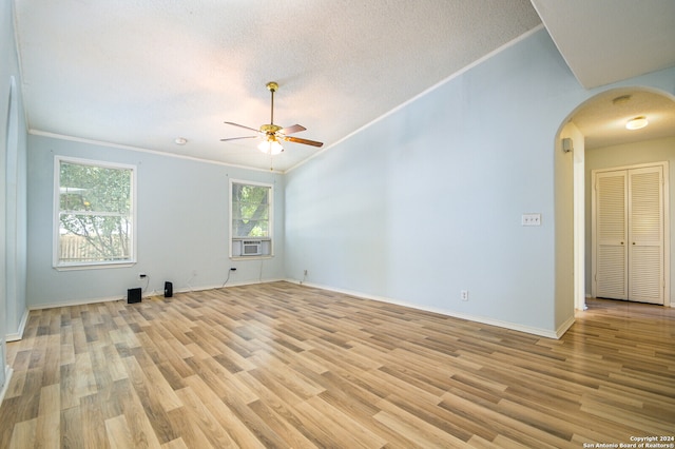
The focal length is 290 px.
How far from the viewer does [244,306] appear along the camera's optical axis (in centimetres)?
457

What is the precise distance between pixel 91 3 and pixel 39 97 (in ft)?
6.96

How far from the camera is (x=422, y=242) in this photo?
13.8ft

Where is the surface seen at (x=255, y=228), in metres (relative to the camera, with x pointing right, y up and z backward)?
(-1.95, -0.09, -6.87)

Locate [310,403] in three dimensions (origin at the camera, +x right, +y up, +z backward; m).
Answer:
(-0.18, -1.18, -1.89)

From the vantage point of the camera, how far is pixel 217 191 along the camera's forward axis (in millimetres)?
6219

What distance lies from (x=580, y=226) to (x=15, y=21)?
6.86 metres

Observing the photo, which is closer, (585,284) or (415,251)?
(415,251)

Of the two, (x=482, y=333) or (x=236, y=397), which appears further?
(x=482, y=333)

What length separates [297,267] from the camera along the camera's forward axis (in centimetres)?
675

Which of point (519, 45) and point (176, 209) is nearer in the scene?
point (519, 45)

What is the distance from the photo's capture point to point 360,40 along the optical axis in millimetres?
2969

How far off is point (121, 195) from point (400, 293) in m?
5.15

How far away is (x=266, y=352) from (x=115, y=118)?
4057mm

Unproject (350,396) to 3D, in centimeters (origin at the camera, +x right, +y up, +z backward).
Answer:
(9, -118, -196)

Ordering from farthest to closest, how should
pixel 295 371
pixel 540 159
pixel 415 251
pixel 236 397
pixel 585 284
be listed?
pixel 585 284, pixel 415 251, pixel 540 159, pixel 295 371, pixel 236 397

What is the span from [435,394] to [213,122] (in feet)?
15.0

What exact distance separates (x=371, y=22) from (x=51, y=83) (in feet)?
12.1

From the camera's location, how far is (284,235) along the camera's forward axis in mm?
7195

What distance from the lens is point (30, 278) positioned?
4.35 metres

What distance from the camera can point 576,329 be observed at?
3.33 meters

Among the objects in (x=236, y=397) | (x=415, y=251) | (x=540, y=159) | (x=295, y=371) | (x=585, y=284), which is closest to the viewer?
(x=236, y=397)

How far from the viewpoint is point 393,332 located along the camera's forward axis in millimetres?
3246
